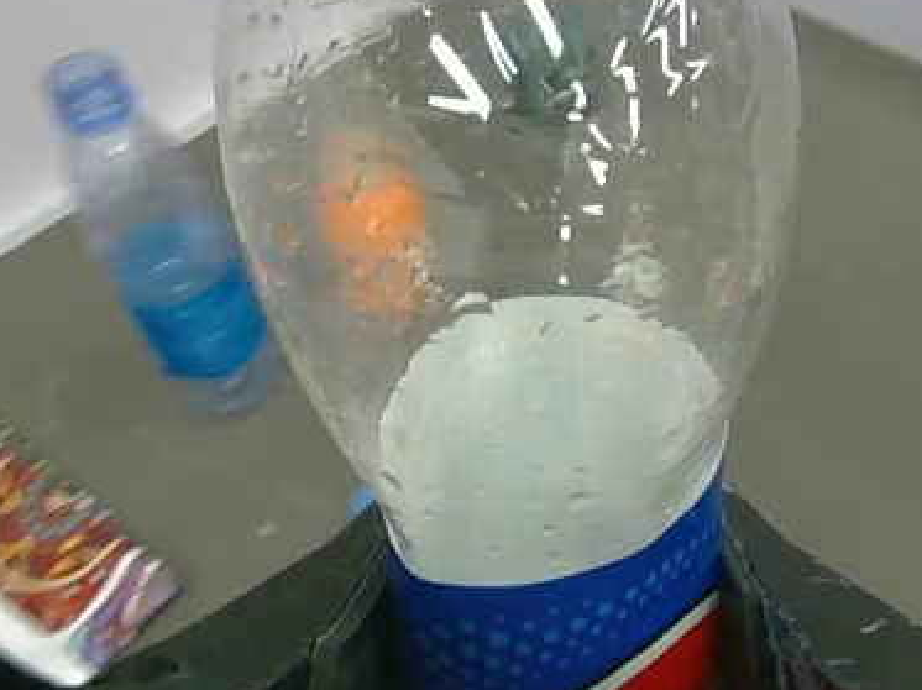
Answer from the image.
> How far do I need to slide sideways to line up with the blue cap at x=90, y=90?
Roughly 20.1 centimeters left for the blue cap at x=90, y=90.
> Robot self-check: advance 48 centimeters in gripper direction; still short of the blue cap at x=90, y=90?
no
